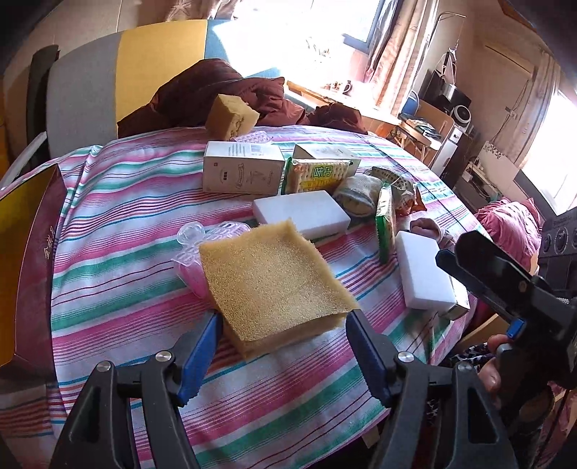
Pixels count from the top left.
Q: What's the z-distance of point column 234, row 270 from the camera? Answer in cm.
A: 12.3 centimeters or so.
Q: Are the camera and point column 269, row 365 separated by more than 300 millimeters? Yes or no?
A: no
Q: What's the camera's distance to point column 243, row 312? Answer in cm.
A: Somewhere near 11.0 centimeters.
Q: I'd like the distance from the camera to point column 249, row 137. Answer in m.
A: Estimated at 0.325 meters.
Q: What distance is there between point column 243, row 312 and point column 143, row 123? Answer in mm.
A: Roughly 506 millimeters.
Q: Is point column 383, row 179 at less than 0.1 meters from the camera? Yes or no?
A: no
